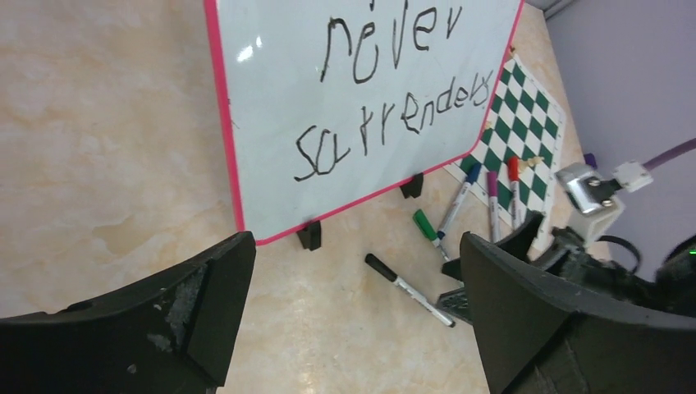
Of the marker at (373, 262) and the pen at (492, 172), the one with less distance to the fingertips is the marker.
The whiteboard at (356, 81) sits 7.3 inches from the gripper's fingertips.
